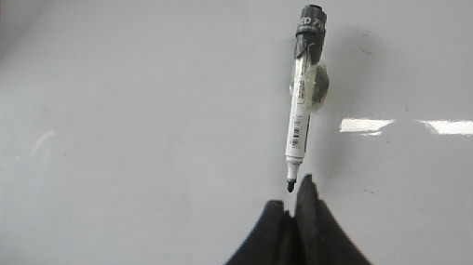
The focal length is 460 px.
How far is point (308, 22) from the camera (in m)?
0.28
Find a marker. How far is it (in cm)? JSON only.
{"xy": [310, 33], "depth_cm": 28.5}
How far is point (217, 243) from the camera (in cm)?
34.9
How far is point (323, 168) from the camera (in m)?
0.35
